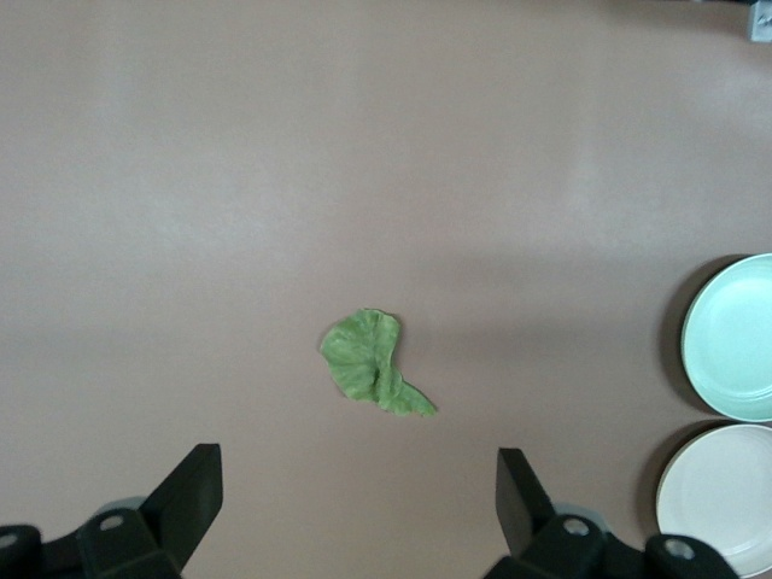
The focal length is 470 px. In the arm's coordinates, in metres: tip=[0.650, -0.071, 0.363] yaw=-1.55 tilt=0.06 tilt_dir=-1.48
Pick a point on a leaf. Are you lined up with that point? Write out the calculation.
Leaf: pixel (357, 349)
Going straight down, the gripper lands at: (362, 323)
Gap right in the image ≈ -0.006 m
Gap up in the image ≈ -0.028 m
Image right, in the arm's axes = (cos(yaw), sin(yaw)) = (cos(-1.55), sin(-1.55)) = (0.021, -1.000)
Image up, in the arm's axes = (-sin(yaw), cos(yaw)) = (1.000, 0.021)
Move = gap right · image right + gap up · image up = -0.006 · (0.021, -1.000) + (-0.028) · (1.000, 0.021) = (-0.028, 0.005) m
Goal = tip + move = (0.650, -0.071) + (-0.028, 0.005) = (0.622, -0.066) m
Distance to move = √((-0.028)² + 0.005²) = 0.028 m
Lined up (within 0.02 m)? 0.028 ≥ 0.02, so no
